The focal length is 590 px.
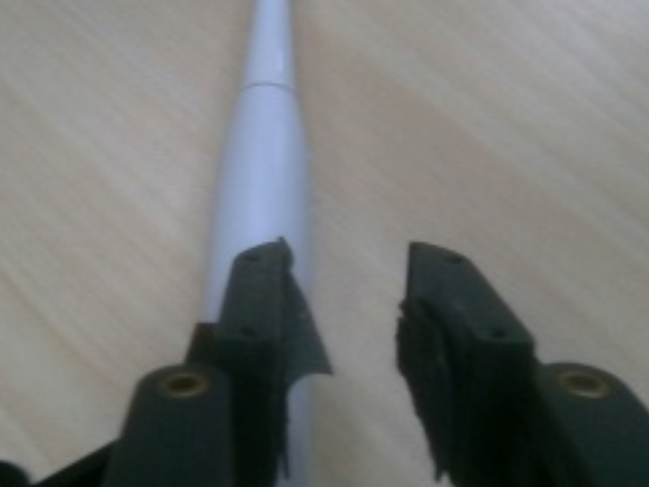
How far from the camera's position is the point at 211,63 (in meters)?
0.18

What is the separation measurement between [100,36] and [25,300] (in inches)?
3.32

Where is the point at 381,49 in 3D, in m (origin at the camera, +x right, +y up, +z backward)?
(0.017, 0.061, -0.185)

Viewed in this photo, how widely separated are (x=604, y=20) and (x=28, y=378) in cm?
20.5

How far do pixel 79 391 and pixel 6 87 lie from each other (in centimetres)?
9.3

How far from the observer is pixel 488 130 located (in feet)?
0.58

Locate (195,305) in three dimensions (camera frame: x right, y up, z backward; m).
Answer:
(-0.033, -0.016, -0.148)

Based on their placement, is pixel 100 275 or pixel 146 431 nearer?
pixel 146 431

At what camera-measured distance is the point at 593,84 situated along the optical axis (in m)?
0.19

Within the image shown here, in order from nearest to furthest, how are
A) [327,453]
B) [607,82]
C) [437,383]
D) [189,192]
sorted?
1. [437,383]
2. [327,453]
3. [189,192]
4. [607,82]

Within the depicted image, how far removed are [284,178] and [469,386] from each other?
0.284 feet

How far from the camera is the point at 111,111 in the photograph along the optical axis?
0.17 m

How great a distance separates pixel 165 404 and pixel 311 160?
0.11 m

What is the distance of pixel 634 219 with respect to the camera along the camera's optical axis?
17.2 centimetres

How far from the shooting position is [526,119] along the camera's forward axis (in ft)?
0.59

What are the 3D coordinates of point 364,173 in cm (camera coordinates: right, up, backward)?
(1.1, 2.0, -16.8)

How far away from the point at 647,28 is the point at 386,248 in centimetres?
12.3

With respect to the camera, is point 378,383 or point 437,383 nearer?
point 437,383

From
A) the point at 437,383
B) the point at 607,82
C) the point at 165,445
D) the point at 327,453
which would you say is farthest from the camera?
the point at 607,82

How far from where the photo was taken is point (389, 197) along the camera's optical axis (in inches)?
6.52

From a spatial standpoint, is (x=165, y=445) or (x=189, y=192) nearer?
(x=165, y=445)

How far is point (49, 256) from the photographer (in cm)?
14.9

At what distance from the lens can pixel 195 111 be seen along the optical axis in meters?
0.17
